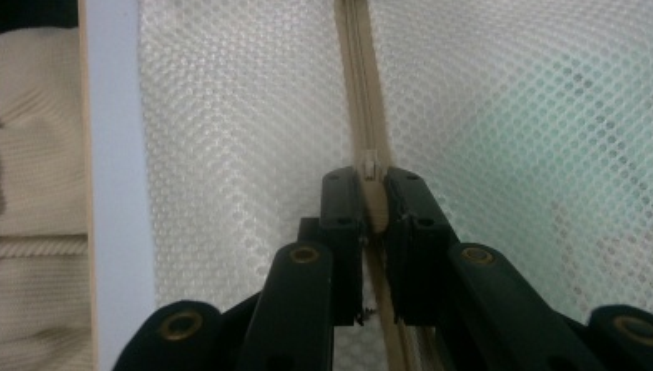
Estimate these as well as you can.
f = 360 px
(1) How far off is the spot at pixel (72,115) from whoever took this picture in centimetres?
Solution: 19.9 cm.
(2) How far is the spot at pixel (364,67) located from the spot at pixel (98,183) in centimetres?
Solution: 10.6 cm.
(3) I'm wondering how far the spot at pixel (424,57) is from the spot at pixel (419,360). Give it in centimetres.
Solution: 10.7 cm.
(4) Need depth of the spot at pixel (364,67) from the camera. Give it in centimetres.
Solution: 13.7 cm.
